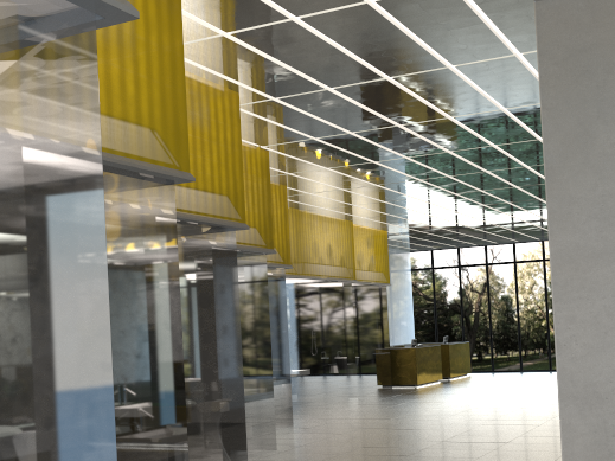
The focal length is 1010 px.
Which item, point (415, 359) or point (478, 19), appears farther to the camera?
point (415, 359)

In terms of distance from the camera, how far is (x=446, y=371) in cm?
4457

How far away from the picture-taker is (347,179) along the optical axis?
25.4m

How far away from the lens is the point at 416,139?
68.0 feet

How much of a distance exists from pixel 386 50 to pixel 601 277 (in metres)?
4.91

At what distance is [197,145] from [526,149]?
429 inches

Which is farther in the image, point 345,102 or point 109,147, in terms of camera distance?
point 345,102

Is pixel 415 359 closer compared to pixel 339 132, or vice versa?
pixel 339 132

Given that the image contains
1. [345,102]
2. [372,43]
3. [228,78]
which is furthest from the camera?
[345,102]

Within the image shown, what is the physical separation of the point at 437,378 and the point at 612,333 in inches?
1290

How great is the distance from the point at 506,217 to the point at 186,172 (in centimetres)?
2851

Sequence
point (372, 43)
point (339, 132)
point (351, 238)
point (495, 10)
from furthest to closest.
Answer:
point (351, 238) > point (339, 132) > point (372, 43) > point (495, 10)

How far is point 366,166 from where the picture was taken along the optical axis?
23647 millimetres

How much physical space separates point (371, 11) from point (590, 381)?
4747mm

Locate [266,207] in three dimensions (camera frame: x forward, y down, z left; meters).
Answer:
(20.23, -0.44, 0.83)

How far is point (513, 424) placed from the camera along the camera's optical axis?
952 inches

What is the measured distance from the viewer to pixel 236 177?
1515 cm

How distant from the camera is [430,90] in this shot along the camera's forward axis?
54.5 feet

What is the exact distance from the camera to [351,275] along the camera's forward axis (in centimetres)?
3475

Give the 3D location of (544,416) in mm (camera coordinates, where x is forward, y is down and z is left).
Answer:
(26140, 4526, -5506)

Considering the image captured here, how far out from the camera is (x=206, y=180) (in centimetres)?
1420

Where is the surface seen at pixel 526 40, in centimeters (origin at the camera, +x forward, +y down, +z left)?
(1427, -239, -268)

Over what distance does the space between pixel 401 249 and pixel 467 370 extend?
6349 mm
